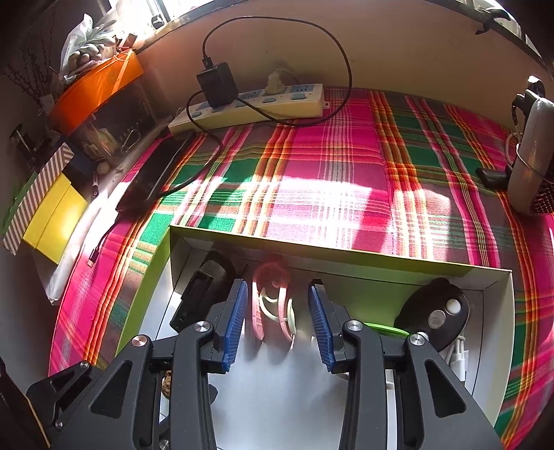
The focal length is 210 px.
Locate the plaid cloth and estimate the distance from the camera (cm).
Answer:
(346,155), 19.7 cm

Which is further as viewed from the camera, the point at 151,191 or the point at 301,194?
the point at 151,191

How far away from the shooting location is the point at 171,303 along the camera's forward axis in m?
0.148

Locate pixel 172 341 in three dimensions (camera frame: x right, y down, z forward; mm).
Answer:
(-43, 46, 73)

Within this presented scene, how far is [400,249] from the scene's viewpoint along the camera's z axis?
0.134 metres

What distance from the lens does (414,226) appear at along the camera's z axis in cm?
14.0

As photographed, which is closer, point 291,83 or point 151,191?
point 151,191

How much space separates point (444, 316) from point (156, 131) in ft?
1.805

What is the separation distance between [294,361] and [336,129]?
238mm

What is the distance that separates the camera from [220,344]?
71 mm

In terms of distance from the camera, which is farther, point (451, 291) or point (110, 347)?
point (110, 347)

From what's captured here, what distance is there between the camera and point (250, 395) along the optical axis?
0.339ft

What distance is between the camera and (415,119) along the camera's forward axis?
21.6cm

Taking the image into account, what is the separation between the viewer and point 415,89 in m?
0.247

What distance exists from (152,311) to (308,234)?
132 mm

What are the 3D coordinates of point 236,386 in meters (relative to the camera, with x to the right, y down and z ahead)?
(-0.025, 0.098, 0.108)

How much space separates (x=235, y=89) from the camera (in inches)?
11.23

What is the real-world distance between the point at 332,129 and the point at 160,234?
224 millimetres
